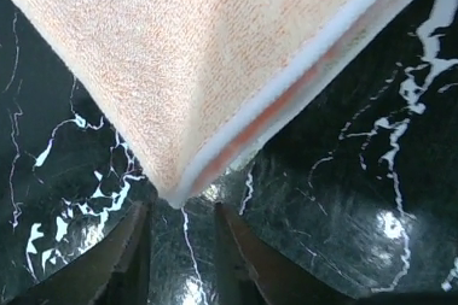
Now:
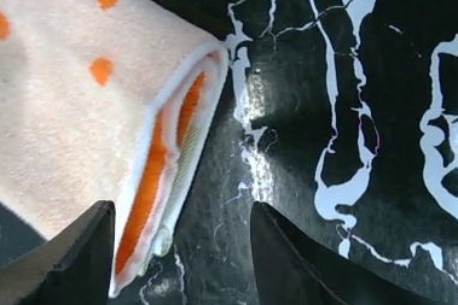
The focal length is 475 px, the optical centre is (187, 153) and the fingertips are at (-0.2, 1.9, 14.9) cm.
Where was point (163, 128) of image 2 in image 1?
[366, 16]
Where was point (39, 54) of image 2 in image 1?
out of view
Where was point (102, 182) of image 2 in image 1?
[220, 62]
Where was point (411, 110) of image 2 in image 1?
out of view
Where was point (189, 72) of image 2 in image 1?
out of view
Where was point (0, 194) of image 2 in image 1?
[49, 28]
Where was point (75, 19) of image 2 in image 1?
out of view
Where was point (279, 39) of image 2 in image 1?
out of view
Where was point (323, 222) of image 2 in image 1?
out of view
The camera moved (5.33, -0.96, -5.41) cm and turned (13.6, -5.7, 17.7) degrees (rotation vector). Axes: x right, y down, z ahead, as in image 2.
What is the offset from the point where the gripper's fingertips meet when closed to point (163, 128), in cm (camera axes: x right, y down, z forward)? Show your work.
Match in image 1: (366, 16)
Lens distortion: small
With the camera's turn undone = (366, 16) rotated by (-13.6, 5.7, -17.7) degrees = (377, 74)
Parallax in x = 377 - 163 = 214 px
Pixels from centre = 377 - 187 = 190 px
Depth = (focal length * move right - pixels from centre * move ahead) / parallax = (475 * 5.33 - 190 * (-5.41)) / 214 = (2531.75 - (-1027.9)) / 214 = 3559.65 / 214 = 16.6 cm
Right of the camera = (x - centre x) * depth / focal length = (163 - 187) * 16.6 / 475 = -0.8 cm
Down from the camera = (y - centre y) * depth / focal length = (128 - 153) * 16.6 / 475 = -0.9 cm
Offset = (right, down, depth) - fingertips = (-0.8, -0.9, 16.6) - (-0.2, 1.9, 14.9) = (-0.6, -2.8, 1.7) cm
Would the fingertips close on that exact spot? no
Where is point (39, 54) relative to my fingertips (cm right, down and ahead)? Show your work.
Match in image 1: out of view, so can't triangulate
Depth: about 20.1 cm
Right of the camera = (x - centre x) * depth / focal length = (39 - 187) * 20.1 / 475 = -6.3 cm
Down from the camera = (y - centre y) * depth / focal length = (54 - 153) * 20.1 / 475 = -4.2 cm
Offset = (right, down, depth) - fingertips = (-6.3, -4.2, 20.1) - (-0.2, 1.9, 14.9) = (-6.1, -6.1, 5.2) cm
Would the fingertips close on that exact spot? no
